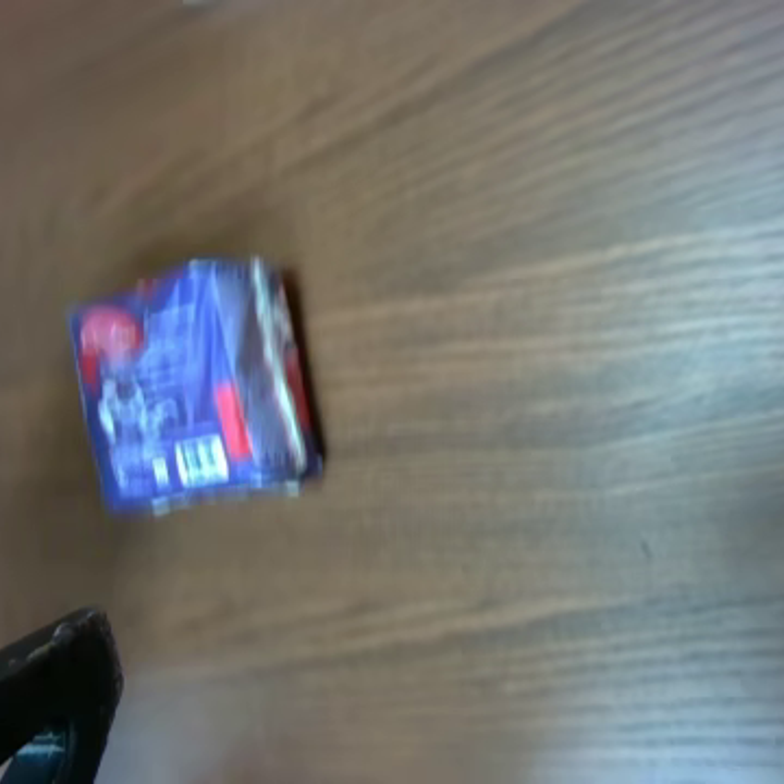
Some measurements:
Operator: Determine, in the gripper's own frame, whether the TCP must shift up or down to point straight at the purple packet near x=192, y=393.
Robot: down
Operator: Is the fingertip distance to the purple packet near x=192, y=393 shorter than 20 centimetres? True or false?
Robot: false
